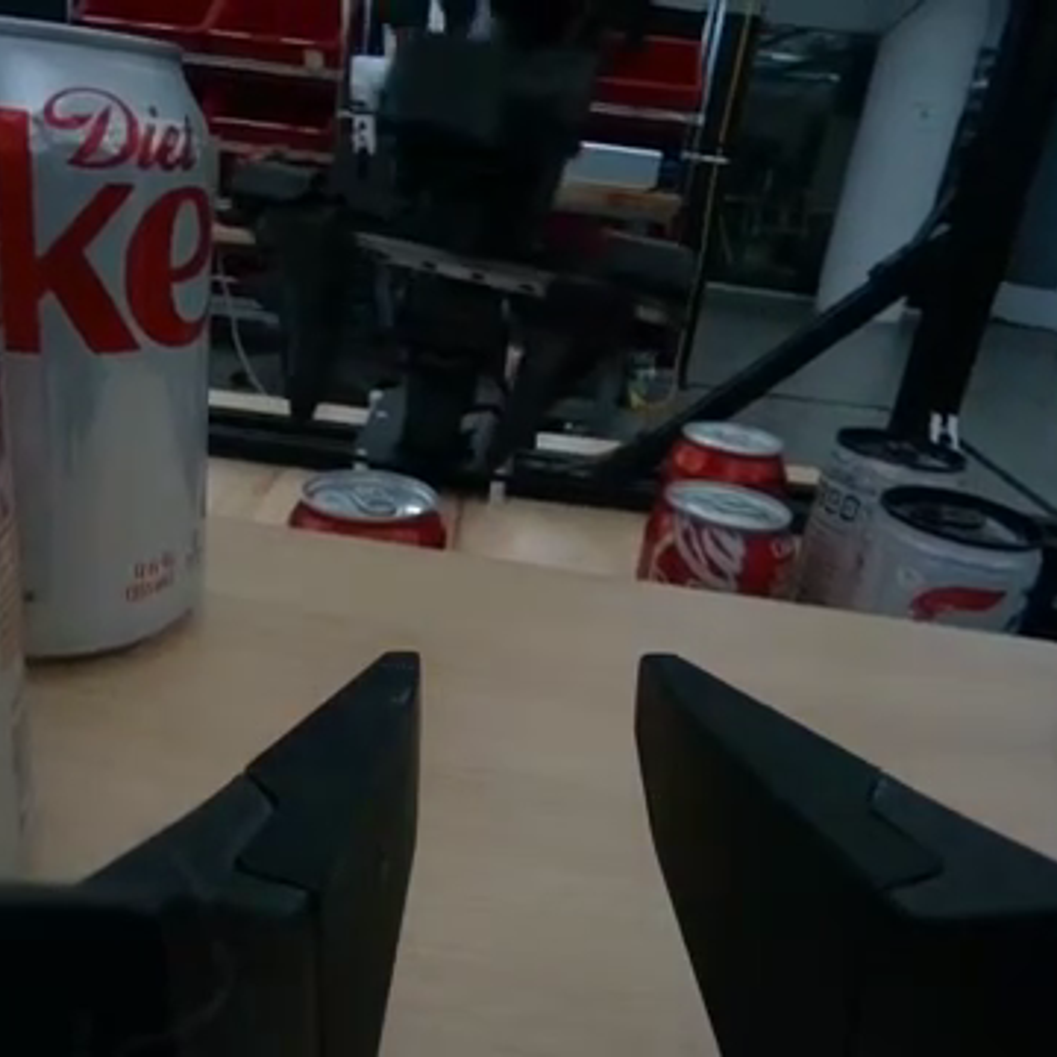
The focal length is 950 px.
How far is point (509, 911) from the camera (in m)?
0.157
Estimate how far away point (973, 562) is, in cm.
31.0
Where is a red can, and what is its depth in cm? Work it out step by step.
Location: (720, 541)
Edges: (651, 527), (796, 549)
Size in the image = √((796 - 651)² + (549 - 527)²) = 147 px
Physical size ≈ 6.0 cm
Distance = focal length × physical size / size in the image = 950 × 6.0 / 147 = 38.8 cm
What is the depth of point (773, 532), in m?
0.391
